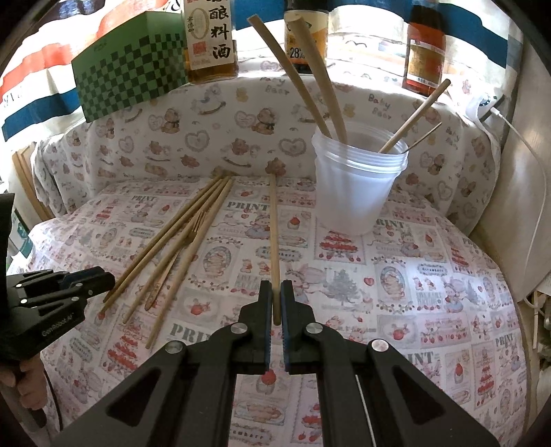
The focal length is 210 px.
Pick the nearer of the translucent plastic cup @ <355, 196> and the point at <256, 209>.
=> The translucent plastic cup @ <355, 196>
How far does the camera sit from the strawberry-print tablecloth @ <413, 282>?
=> 17.8 centimeters
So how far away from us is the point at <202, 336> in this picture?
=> 14.9 centimeters
